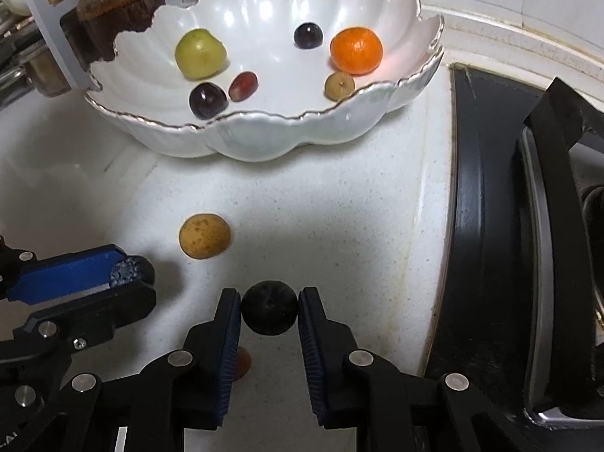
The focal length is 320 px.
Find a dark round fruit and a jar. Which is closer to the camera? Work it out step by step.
Dark round fruit: at (270, 307), depth ≈ 11.7 cm
Jar: at (120, 2), depth ≈ 25.7 cm
Comparison: 11.7 < 25.7
Answer: dark round fruit
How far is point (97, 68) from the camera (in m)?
0.224
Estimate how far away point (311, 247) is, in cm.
17.3
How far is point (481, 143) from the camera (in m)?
0.193
